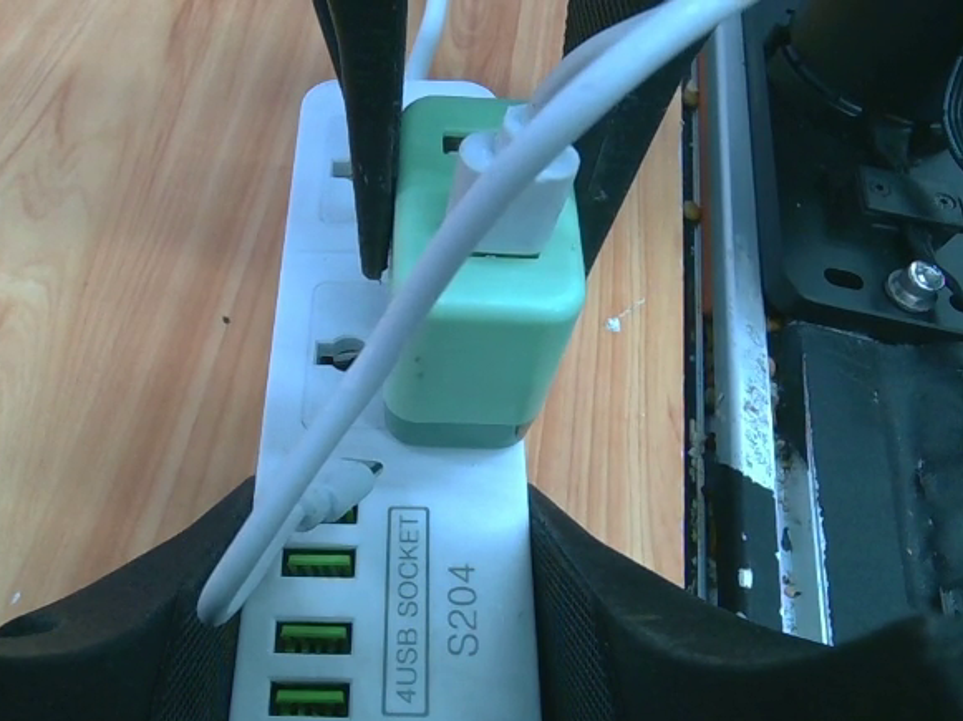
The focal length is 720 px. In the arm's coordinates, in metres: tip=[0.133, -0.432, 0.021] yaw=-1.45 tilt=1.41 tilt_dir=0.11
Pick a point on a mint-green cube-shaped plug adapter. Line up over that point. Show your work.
Mint-green cube-shaped plug adapter: pixel (476, 368)
Where the gripper would land: (395, 494)
Gap right in the image ~ 0.007 m
Gap up in the image ~ -0.005 m (measured parallel to the ground, though from here the point appears above the landing spot)
Image right, in the arm's axes = (cos(yaw), sin(yaw)) = (cos(-1.45), sin(-1.45)) = (0.121, -0.993)
Image up, in the arm's axes = (-sin(yaw), cos(yaw)) = (0.993, 0.121)
Move = gap right * image right + gap up * image up = 0.007 * (0.121, -0.993) + (-0.005) * (0.993, 0.121) = (-0.004, -0.008) m
Target = tip + move = (0.133, -0.432) + (-0.004, -0.008) = (0.129, -0.440) m
Length of the move = sqrt((-0.004)**2 + (-0.008)**2) = 0.009 m
Lined up before moving (within 0.02 m)? 0.009 < 0.02, so yes
